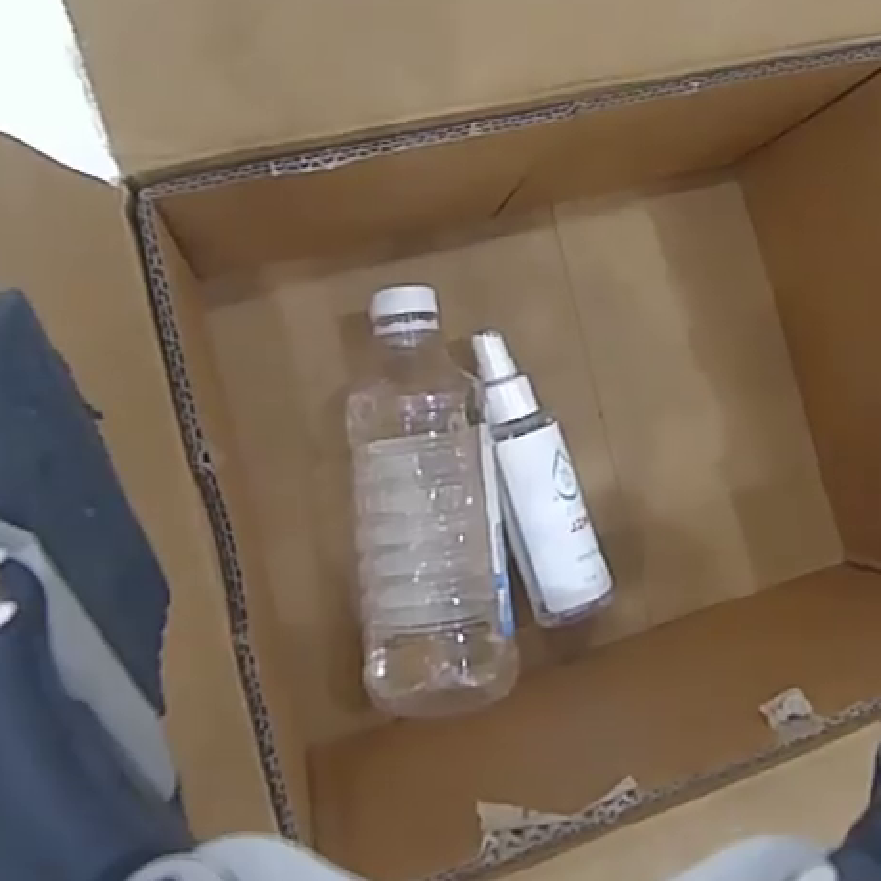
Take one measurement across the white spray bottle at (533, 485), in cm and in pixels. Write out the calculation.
True span ≈ 14.0 cm
Endpoints: (482, 332), (579, 621)
Span in pixels = √((579 - 482)² + (621 - 332)²) = 305 px
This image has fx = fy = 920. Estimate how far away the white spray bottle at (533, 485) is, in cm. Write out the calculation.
Depth = focal length × true span / span in pixels = 920 × 14.0 / 305 = 42.2 cm
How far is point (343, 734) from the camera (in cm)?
40.7
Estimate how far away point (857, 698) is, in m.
0.32
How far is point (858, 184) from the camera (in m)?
0.41
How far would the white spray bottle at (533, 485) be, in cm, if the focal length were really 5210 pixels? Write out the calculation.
Depth = focal length × true span / span in pixels = 5210 × 14.0 / 305 = 239.1 cm
